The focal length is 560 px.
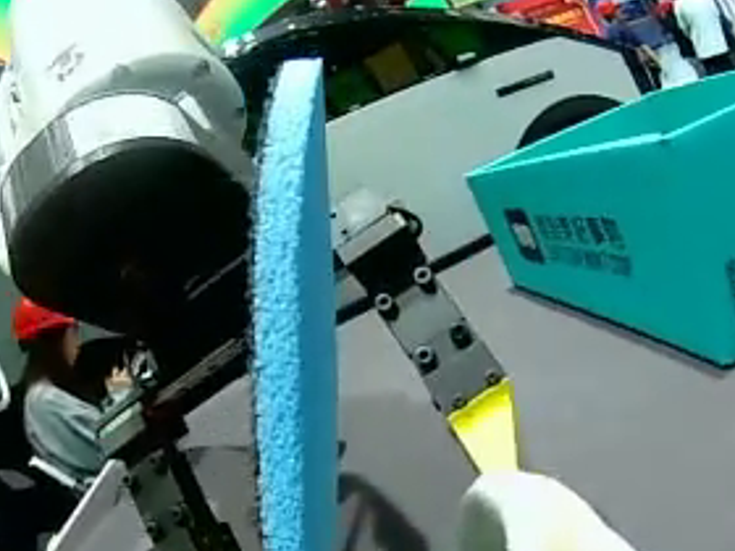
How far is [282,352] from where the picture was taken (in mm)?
71

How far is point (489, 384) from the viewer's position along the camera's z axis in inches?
5.77

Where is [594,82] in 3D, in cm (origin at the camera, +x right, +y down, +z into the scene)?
(117.1, -102.9, 260.1)

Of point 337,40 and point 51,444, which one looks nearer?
point 51,444

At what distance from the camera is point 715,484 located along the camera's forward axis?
0.21 m

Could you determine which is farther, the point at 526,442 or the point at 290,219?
the point at 526,442

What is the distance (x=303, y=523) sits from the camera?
72 mm

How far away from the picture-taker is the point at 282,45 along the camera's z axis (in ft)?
8.19

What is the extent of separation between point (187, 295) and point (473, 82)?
8.478ft

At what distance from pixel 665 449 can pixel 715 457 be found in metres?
0.03

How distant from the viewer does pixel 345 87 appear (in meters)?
2.62

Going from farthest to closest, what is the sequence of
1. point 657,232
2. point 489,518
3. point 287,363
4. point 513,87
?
point 513,87 → point 657,232 → point 489,518 → point 287,363

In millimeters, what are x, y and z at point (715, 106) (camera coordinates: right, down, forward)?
(387, -205, 516)

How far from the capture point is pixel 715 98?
51.1cm

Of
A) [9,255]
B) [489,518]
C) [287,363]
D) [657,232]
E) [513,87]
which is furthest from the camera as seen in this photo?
[513,87]

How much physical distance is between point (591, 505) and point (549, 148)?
0.47m

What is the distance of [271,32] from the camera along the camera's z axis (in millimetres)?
2422

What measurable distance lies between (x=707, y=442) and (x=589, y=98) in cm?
274.2

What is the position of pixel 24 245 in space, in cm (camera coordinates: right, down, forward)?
(-8.7, -1.1, 12.4)

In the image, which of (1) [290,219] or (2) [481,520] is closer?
(1) [290,219]

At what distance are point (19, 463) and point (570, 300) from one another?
290.7 cm

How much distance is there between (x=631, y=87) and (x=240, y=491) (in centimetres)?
293.6

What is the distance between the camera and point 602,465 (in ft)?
0.87
